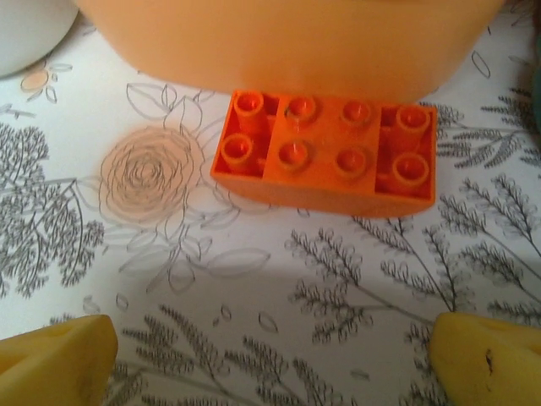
Prompt: What's the straight distance from the orange tub at x=384, y=50 over to the orange lego at x=339, y=156? Measure in centimetres.
Response: roughly 2.9 cm

Prompt: depth of the orange tub at x=384, y=50
Measure in centimetres.
Response: roughly 8.4 cm

Prompt: Give me the depth of the orange lego at x=339, y=156. Measure in centimetres.
Response: roughly 9.3 cm

Prompt: To pick up the orange lego at x=339, y=156, how wide is it across? Measure in centimetres.
Response: roughly 3.5 cm

Prompt: Quick question, how long is the orange lego at x=339, y=156? Measure in centimetres.
Response: roughly 6.1 cm

